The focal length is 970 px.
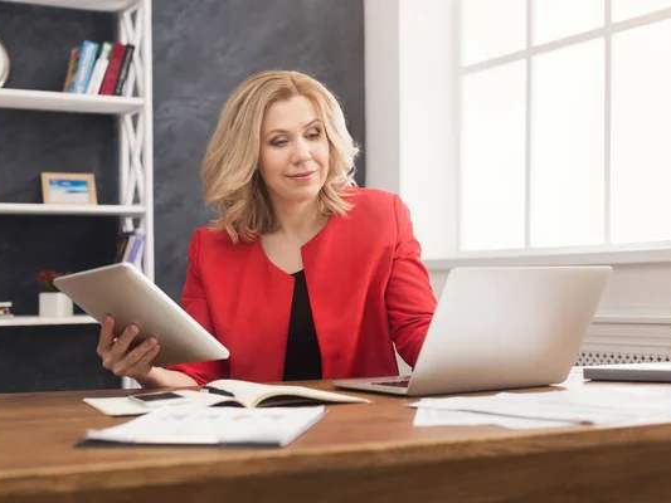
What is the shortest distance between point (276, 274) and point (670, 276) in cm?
128

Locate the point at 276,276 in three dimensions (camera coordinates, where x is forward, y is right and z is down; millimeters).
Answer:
(2143, -130, 54)

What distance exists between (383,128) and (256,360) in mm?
2152

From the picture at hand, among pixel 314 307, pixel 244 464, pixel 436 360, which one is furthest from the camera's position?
pixel 314 307

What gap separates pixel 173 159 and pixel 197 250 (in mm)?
1695

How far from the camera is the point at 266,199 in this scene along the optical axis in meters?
2.35

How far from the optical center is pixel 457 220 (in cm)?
397

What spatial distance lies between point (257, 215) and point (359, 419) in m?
1.17

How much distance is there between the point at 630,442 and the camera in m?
1.07

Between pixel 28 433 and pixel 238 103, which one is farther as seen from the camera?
pixel 238 103

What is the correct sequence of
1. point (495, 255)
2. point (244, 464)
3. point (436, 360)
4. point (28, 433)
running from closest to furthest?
point (244, 464)
point (28, 433)
point (436, 360)
point (495, 255)

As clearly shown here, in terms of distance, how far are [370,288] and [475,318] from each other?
0.78 meters

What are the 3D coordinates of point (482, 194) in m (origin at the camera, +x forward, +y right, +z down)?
(3.87, 0.58, -0.23)

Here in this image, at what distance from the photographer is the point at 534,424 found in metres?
1.08

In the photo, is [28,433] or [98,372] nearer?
[28,433]

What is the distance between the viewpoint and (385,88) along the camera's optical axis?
409 cm

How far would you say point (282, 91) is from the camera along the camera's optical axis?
2.28 m

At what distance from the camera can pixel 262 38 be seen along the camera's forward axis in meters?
4.05

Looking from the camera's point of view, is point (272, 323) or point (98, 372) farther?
point (98, 372)

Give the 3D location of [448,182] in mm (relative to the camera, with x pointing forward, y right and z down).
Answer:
(4015, 466, -282)

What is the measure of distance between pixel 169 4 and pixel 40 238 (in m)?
1.06

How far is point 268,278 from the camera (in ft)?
7.06

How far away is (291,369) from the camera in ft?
7.05
